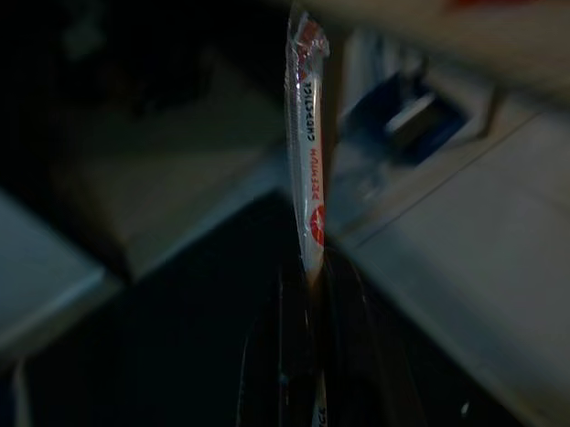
Which of point (7, 218) and point (317, 123) is at the greater distance from the camera?
Answer:
Point (7, 218)
the camera and the packet at (308, 169) less than 2 inches apart?
Answer:
No
Of point (483, 312) and point (341, 323), which sits deeper in the scene?
Answer:
Point (483, 312)
Could you work out the distance between the packet at (308, 169) and point (7, 218) (inches)?
Answer:
38.5 inches
Is point (431, 279) nearer to the point the photo was taken from than point (411, 402)?
Answer:
No
Could you work out the distance between point (547, 209) and point (411, 402) (inches)?
Answer:
39.2 inches
Point (547, 209) is how far from the camera (inches)?
Answer:
34.0 inches
